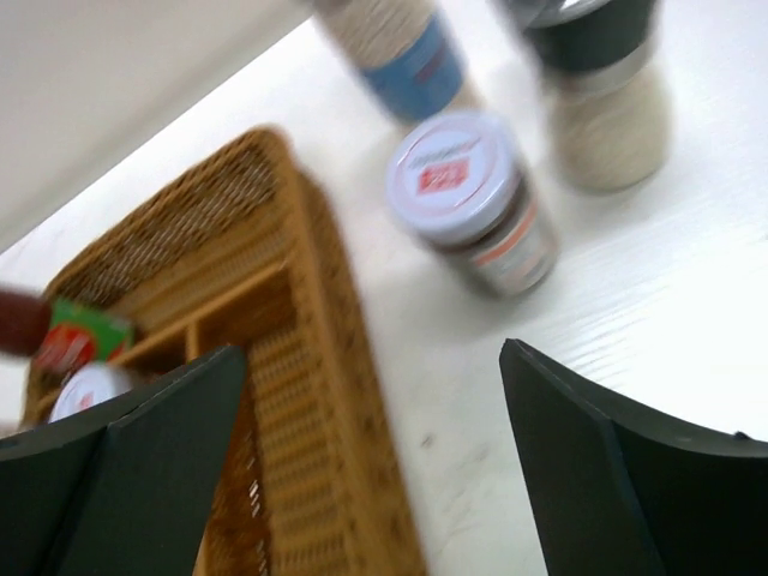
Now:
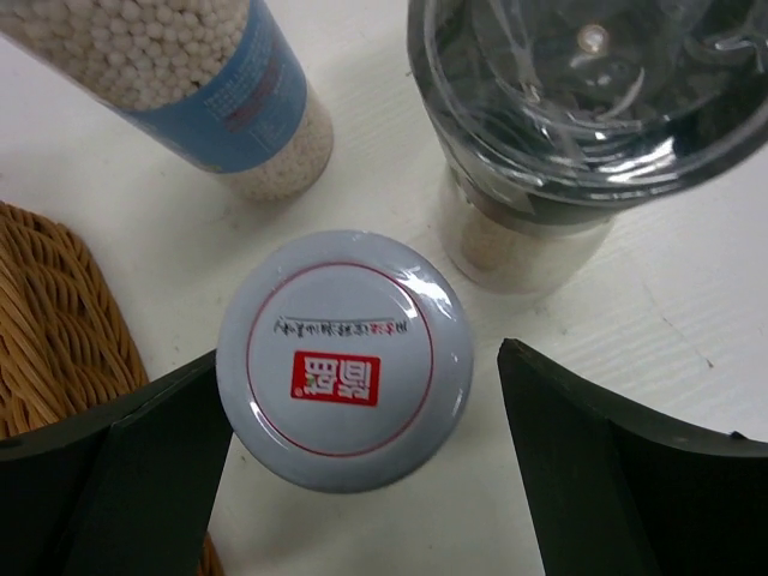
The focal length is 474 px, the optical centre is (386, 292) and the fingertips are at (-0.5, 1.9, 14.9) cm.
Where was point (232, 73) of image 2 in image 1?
[417, 48]
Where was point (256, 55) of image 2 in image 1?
[431, 41]
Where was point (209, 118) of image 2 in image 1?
[405, 76]
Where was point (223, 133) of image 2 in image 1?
[411, 88]
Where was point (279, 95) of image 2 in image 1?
[443, 70]
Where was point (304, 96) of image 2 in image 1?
[460, 77]
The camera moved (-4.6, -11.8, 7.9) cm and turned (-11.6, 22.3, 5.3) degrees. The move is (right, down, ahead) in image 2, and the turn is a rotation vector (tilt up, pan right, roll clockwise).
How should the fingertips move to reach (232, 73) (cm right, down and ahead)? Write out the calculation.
Same point in image 1: (417, 48)
Lens distortion: small
With the camera's turn undone = (417, 48) rotated by (11.6, -22.3, -5.3) degrees = (183, -106)
Parallax in y = -106 − 73 = -179 px
Pixels from centre = -106 − 292 = -398 px
Depth = (focal length × move down − pixels from centre × move ahead) / parallax = (474 × (-11.8) − (-398) × 7.9) / (-179) = (-5593.2 − (-3144.2)) / (-179) = -2449 / (-179) = 13.7 cm
Right of the camera = (x − centre x) × depth / focal length = (232 − 386) × 13.7 / 474 = -4.5 cm
Down from the camera = (y − centre y) × depth / focal length = (73 − 292) × 13.7 / 474 = -6.3 cm
Offset = (right, down, depth) − fingertips = (-4.5, -6.3, 13.7) − (-0.5, 1.9, 14.9) = (-4.0, -8.2, -1.2) cm
Between the fingers? no
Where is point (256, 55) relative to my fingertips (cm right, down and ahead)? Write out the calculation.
Same point in image 1: (431, 41)
Lens distortion: small
With the camera's turn undone = (431, 41) rotated by (11.6, -22.3, -5.3) degrees = (200, -113)
Parallax in y = -113 − 55 = -168 px
Pixels from centre = -113 − 292 = -405 px
Depth = (focal length × move down − pixels from centre × move ahead) / parallax = (474 × (-11.8) − (-405) × 7.9) / (-168) = (-5593.2 − (-3199.5)) / (-168) = -2393.7 / (-168) = 14.2 cm
Right of the camera = (x − centre x) × depth / focal length = (256 − 386) × 14.2 / 474 = -3.9 cm
Down from the camera = (y − centre y) × depth / focal length = (55 − 292) × 14.2 / 474 = -7.1 cm
Offset = (right, down, depth) − fingertips = (-3.9, -7.1, 14.2) − (-0.5, 1.9, 14.9) = (-3.4, -9.0, -0.7) cm
Between the fingers? no
